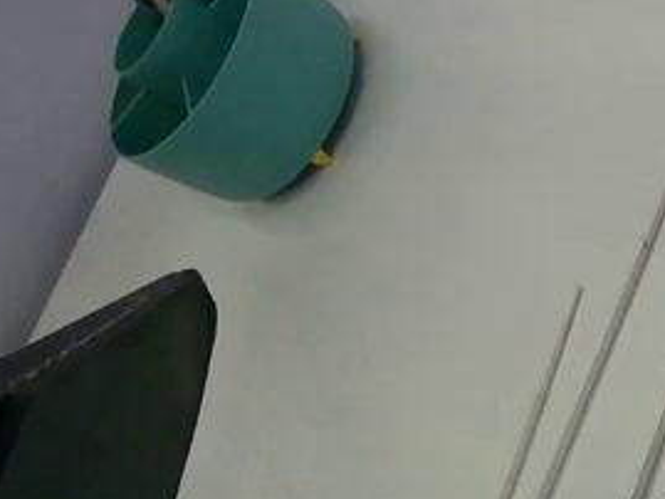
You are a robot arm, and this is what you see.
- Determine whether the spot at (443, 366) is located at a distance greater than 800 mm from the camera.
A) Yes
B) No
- B) No
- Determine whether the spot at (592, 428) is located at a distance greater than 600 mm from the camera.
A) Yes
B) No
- B) No
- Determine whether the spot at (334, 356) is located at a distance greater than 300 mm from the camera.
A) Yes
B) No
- A) Yes
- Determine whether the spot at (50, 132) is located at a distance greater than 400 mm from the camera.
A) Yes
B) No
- A) Yes
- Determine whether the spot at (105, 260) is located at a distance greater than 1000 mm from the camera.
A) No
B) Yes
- A) No
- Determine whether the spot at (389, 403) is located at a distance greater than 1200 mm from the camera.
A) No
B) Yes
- A) No
